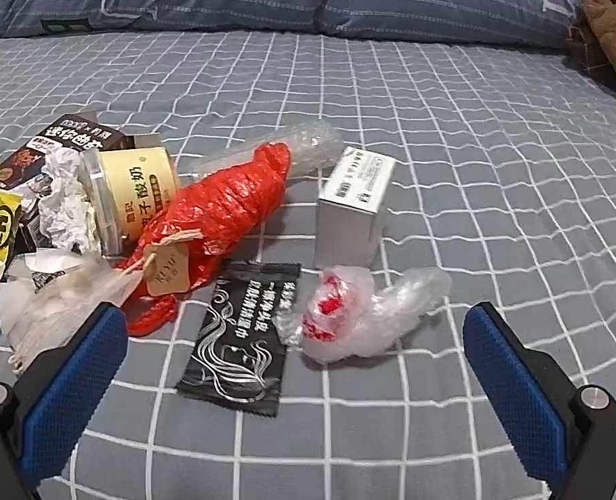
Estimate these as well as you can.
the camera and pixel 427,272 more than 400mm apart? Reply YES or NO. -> NO
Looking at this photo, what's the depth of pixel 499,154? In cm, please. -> 45.5cm
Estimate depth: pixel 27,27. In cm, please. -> 77.6cm
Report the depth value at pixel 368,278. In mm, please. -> 257mm
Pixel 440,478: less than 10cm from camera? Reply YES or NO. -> NO
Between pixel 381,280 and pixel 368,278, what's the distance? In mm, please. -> 63mm
